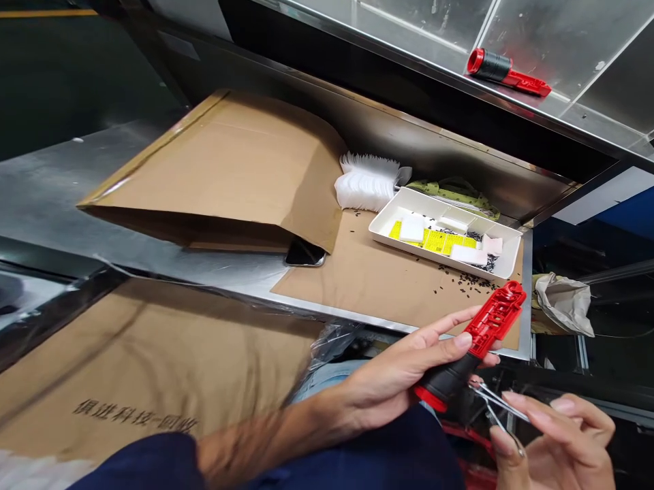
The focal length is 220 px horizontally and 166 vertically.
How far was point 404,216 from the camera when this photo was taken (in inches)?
23.62

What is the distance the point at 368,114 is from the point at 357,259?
50.3 centimetres

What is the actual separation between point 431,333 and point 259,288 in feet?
1.356

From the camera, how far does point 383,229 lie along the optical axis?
59.1cm

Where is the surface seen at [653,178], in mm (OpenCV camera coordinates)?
(737, -223, 249)

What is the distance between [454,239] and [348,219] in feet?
0.965

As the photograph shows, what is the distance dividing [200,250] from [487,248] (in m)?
0.636

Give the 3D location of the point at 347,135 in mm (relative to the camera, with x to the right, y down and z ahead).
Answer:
(52, -414, 688)

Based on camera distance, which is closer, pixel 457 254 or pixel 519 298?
pixel 519 298

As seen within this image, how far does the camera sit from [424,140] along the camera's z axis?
56.0 cm

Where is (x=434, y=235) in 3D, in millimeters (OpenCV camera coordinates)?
(269, -36, 562)

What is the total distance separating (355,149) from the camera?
0.693 metres

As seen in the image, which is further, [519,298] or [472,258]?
[472,258]

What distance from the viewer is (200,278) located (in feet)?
1.928

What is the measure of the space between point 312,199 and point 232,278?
0.255m

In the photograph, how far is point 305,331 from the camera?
63.6cm

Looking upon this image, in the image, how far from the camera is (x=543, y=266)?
106.7cm

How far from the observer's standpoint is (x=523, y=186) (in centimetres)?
49.8

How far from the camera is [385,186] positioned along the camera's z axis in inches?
22.48

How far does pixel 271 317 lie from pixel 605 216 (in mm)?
1036

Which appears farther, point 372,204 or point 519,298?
point 372,204
